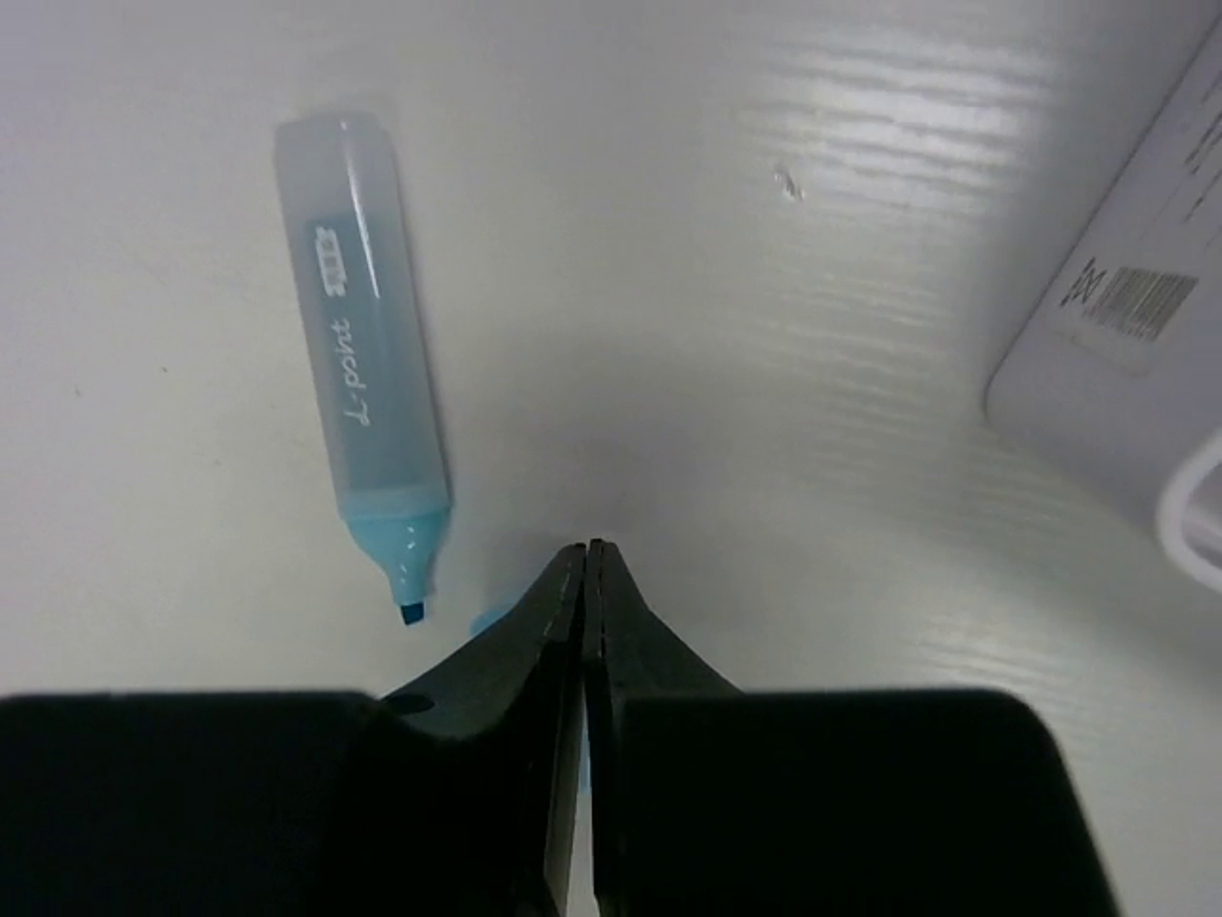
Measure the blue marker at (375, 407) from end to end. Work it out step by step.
Actual size: about 10.7 cm
Opposite edges: (326, 116), (411, 621)
Size in the image = sqrt((411 - 326)^2 + (621 - 116)^2) = 512 px
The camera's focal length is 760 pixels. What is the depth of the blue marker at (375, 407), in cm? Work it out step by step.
Distance = focal length * actual size / size in the image = 760 * 10.7 / 512 = 15.9 cm
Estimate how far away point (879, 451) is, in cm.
14.6
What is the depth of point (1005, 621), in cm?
14.8
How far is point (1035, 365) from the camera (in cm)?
11.7
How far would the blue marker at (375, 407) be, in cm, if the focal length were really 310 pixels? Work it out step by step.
Distance = focal length * actual size / size in the image = 310 * 10.7 / 512 = 6.5 cm
